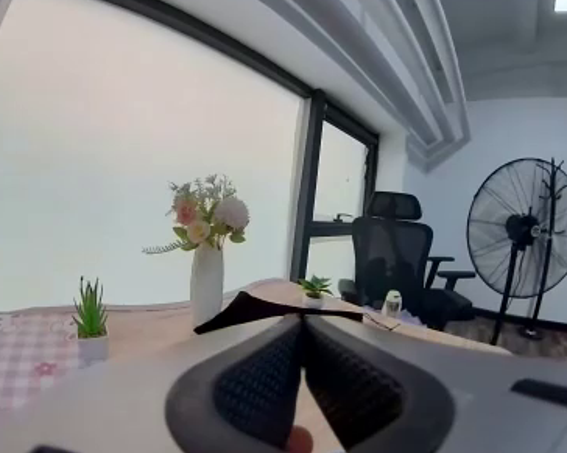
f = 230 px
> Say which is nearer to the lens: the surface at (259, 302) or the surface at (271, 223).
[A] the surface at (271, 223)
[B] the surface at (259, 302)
B
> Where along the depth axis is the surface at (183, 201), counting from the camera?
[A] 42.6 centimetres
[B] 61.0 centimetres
A
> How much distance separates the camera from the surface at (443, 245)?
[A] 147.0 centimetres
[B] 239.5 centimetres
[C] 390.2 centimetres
B
